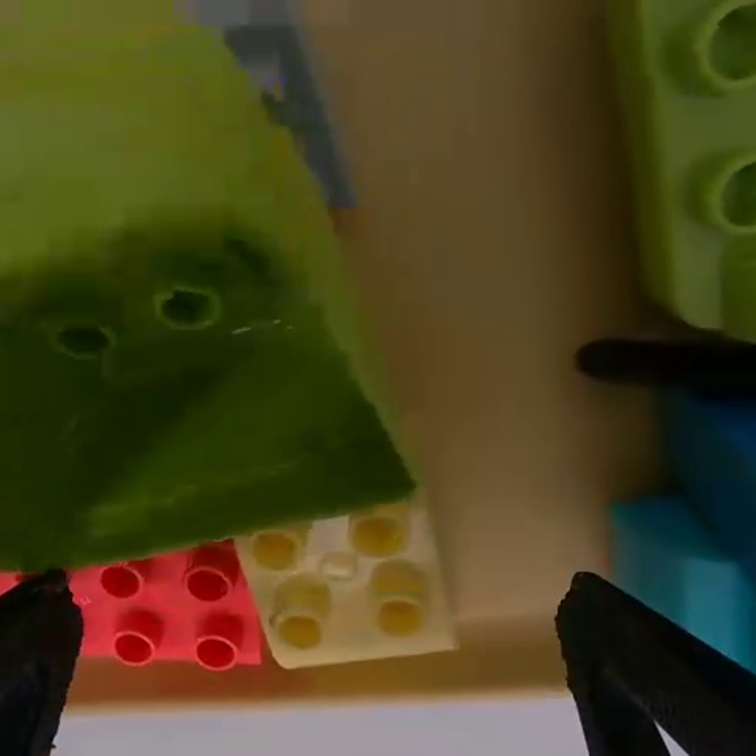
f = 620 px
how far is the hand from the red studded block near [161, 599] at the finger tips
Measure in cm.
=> I'd put it at 3.6 centimeters.
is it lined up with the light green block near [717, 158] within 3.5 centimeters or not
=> No.
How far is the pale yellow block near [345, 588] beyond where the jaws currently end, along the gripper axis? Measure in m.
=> About 0.008 meters.
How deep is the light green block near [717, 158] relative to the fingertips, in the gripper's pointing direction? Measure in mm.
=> Roughly 5 millimeters.
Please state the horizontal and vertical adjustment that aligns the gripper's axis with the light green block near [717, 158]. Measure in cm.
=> You'd move 4.7 centimeters right and 6.5 centimeters up.
